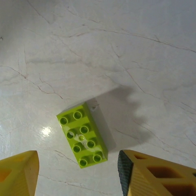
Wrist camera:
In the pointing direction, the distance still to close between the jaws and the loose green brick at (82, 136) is 6.3 centimetres.
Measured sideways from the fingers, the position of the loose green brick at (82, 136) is 0.5 centimetres right.
